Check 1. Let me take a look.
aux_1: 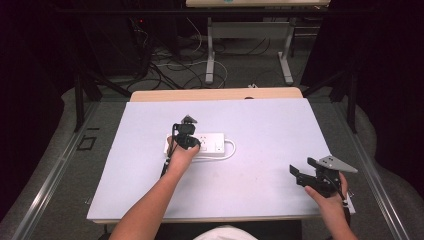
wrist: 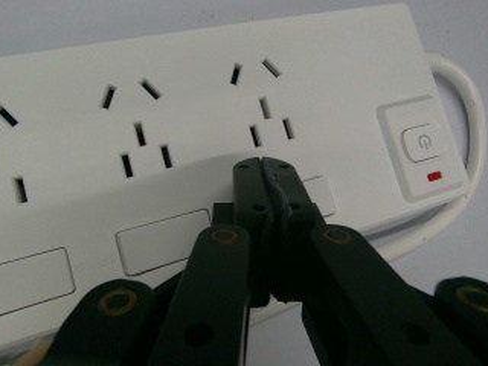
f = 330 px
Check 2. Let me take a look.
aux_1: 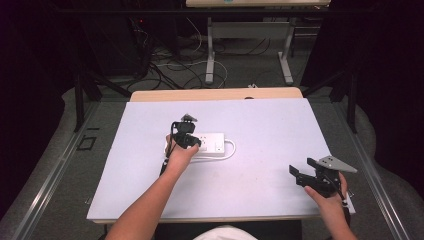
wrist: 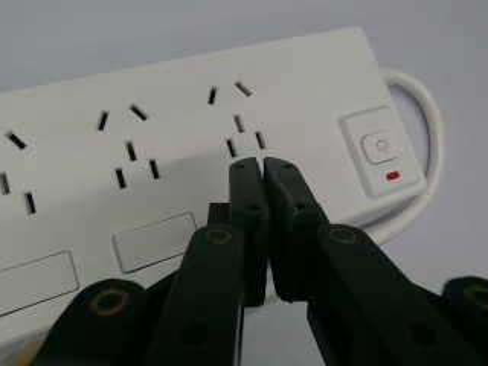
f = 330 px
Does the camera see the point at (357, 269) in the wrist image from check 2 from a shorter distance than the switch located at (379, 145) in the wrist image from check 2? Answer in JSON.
{"result": true}
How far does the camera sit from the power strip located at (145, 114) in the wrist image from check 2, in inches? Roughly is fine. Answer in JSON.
{"result_in": 5}
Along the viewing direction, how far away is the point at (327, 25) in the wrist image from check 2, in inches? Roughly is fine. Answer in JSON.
{"result_in": 7}
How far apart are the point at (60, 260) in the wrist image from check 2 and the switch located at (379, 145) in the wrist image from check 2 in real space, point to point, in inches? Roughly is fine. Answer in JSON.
{"result_in": 5}
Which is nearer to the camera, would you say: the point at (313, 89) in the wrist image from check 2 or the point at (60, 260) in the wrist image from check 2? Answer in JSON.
{"result": "point at (60, 260) in the wrist image from check 2"}
